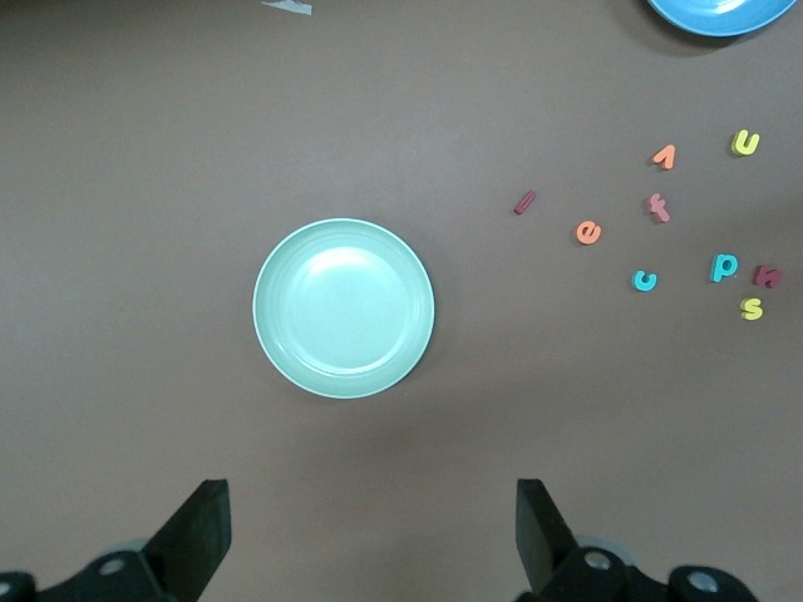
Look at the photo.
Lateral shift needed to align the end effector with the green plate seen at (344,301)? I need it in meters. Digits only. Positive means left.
0.06
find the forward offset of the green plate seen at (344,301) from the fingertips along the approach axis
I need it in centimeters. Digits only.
39
